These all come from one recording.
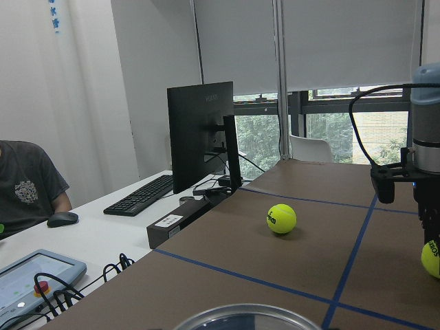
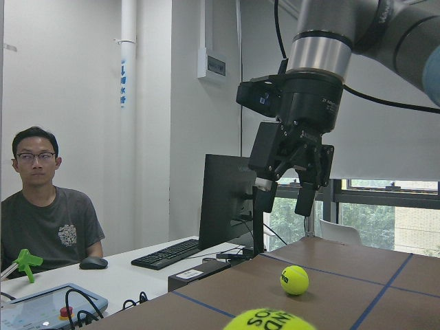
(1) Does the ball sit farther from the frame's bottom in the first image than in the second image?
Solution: yes
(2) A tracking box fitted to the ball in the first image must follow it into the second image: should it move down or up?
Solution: down
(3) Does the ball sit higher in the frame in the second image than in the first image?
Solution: no
